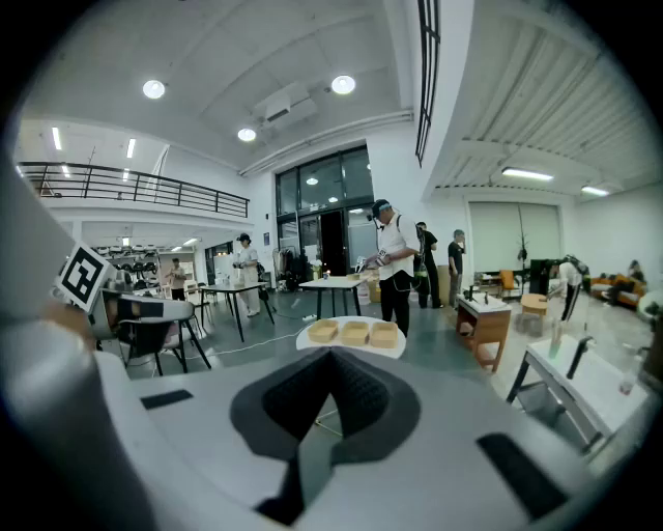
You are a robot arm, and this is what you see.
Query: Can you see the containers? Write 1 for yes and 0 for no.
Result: 1
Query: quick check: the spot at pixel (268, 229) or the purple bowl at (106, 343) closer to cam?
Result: no purple bowl in this image
